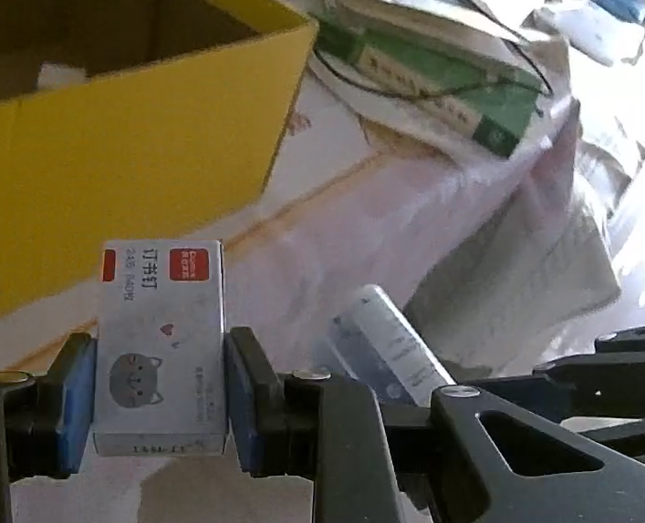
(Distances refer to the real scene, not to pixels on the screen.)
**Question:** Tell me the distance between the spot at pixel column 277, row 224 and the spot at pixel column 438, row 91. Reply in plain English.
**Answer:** The spot at pixel column 277, row 224 and the spot at pixel column 438, row 91 are 223 mm apart.

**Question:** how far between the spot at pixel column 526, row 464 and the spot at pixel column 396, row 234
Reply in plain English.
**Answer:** The straight-line distance between the spot at pixel column 526, row 464 and the spot at pixel column 396, row 234 is 381 mm.

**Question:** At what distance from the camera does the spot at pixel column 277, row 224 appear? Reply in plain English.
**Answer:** The camera sees the spot at pixel column 277, row 224 at a depth of 401 mm.

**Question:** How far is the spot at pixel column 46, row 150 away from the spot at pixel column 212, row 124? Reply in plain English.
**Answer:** The vector from the spot at pixel column 46, row 150 to the spot at pixel column 212, row 124 has a length of 95 mm.

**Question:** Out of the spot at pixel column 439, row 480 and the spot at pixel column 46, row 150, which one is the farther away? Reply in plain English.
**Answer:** Of the two, the spot at pixel column 439, row 480 and the spot at pixel column 46, row 150, the farther is the spot at pixel column 46, row 150.

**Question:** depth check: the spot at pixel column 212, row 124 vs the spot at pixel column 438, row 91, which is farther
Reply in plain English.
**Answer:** Between the spot at pixel column 212, row 124 and the spot at pixel column 438, row 91, the object deeper in the scene is the spot at pixel column 438, row 91.

